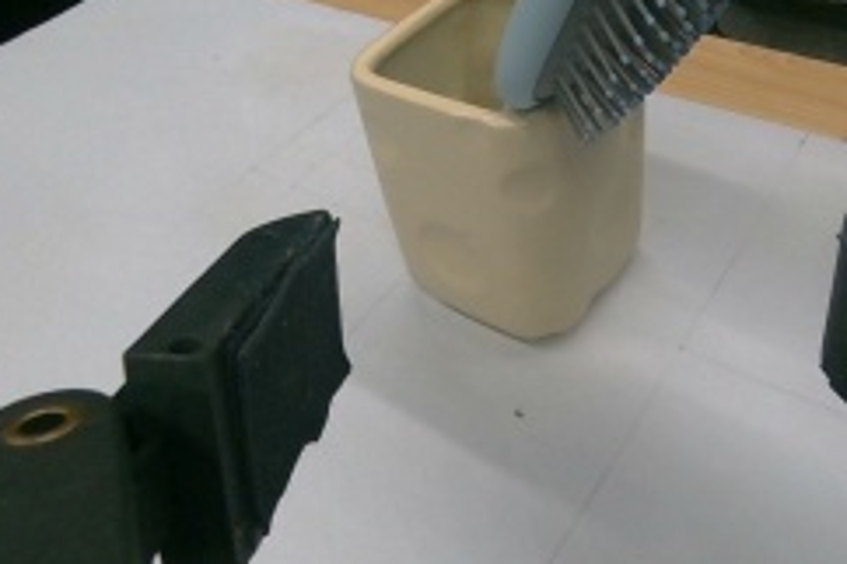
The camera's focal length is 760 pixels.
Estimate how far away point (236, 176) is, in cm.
39.2
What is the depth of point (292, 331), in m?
0.085
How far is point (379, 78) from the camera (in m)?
0.243
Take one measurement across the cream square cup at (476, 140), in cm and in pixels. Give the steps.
Real size ≈ 12.4 cm
Endpoints: (376, 40), (613, 278)
Size in the image = √((613 − 376)² + (278 − 40)²) = 336 px
